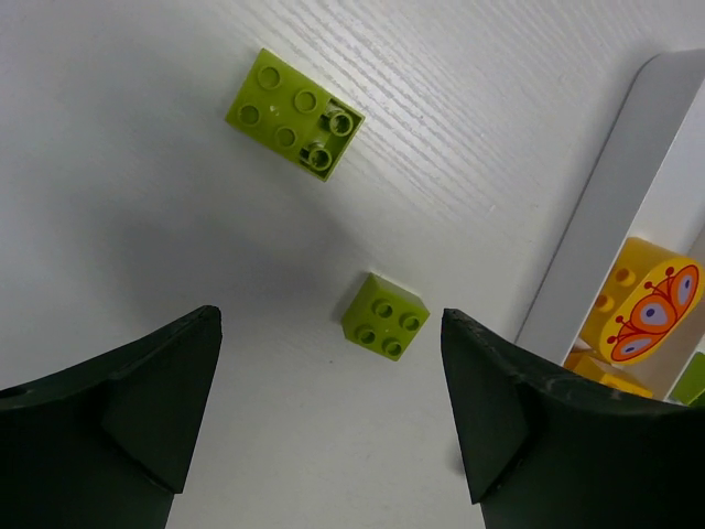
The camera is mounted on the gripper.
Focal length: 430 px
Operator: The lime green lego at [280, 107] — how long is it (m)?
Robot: 0.046 metres.
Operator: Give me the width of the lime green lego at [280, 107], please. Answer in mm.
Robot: 30 millimetres wide.
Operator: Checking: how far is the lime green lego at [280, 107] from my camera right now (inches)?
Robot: Looks like 6.7 inches.
